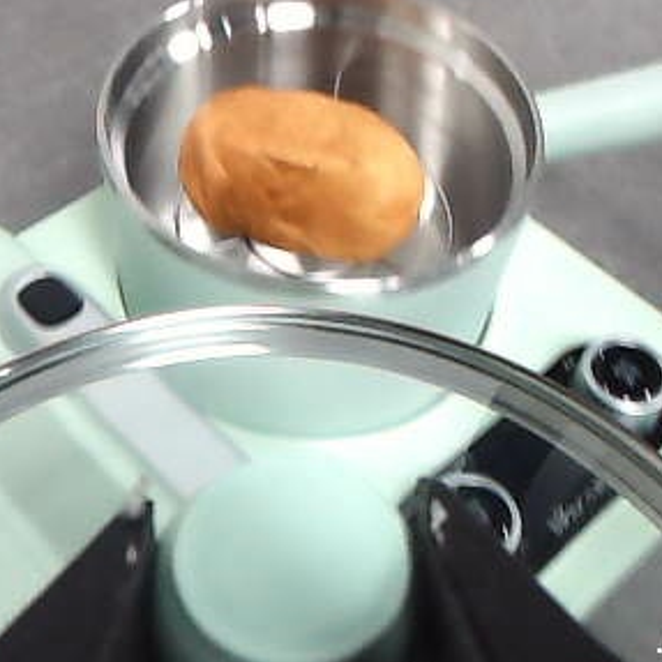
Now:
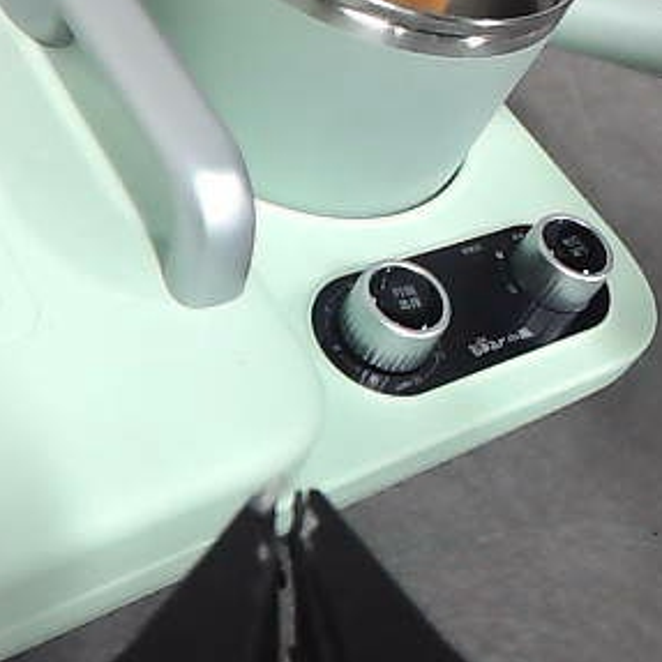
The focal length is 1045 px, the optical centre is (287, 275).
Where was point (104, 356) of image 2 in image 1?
out of view
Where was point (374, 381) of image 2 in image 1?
hidden
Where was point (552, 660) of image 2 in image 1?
out of view
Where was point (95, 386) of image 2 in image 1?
out of view
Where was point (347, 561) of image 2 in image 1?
on the gripper
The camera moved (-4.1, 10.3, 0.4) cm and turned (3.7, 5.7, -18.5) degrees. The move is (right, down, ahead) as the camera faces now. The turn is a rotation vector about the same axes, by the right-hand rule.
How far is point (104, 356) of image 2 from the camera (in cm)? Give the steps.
In image 1: out of view, so can't triangulate
Depth by eye ≈ 27.5 cm
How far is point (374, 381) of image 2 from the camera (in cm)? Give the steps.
In image 1: hidden, so can't triangulate
Depth by eye ≈ 33.6 cm
